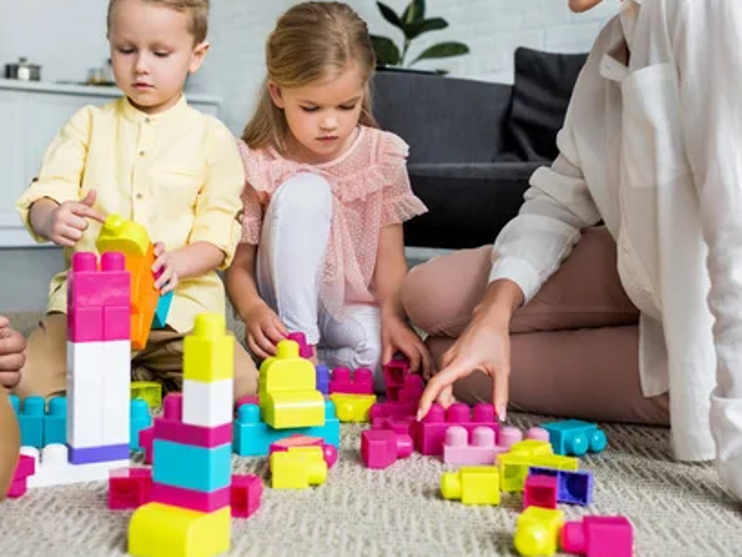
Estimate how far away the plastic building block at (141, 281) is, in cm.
114.0
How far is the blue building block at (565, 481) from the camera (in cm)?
99.5
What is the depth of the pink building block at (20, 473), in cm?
98.2
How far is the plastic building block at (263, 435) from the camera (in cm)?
116.7
